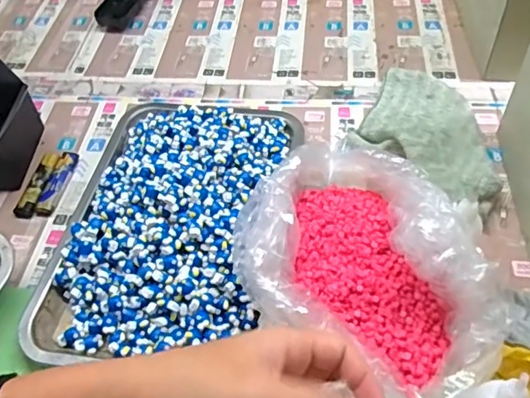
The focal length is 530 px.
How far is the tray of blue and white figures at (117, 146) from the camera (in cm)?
51.6
